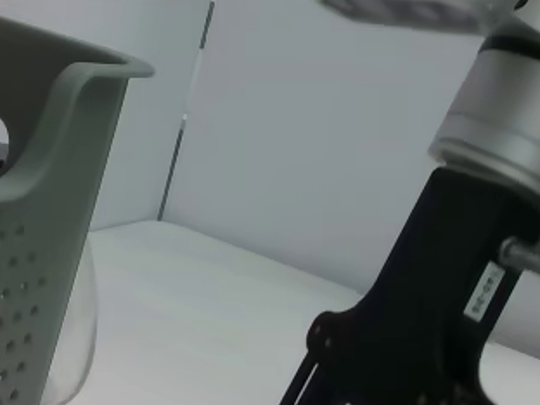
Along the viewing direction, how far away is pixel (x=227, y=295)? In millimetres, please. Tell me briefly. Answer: Somewhere near 808 millimeters.
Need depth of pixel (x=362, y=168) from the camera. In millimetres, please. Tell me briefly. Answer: Around 917 millimeters.
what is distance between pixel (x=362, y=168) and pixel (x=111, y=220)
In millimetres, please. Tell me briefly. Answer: I'd say 222 millimeters.
